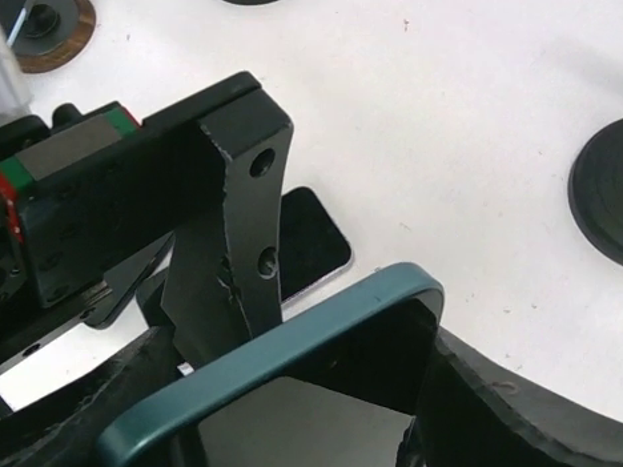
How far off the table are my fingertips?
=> ~22.1 centimeters
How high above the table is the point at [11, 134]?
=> ~28.3 centimeters
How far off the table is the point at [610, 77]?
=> ~0.0 centimeters
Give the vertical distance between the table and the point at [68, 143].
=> ~27.8 centimeters
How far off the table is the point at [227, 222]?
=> ~24.6 centimeters
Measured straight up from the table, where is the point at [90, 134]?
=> ~27.7 centimeters
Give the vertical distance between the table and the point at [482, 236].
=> ~0.0 centimeters
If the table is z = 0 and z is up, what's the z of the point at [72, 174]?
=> ~27.7 centimeters
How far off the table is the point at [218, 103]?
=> ~26.6 centimeters
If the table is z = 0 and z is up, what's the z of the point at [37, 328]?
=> ~21.6 centimeters
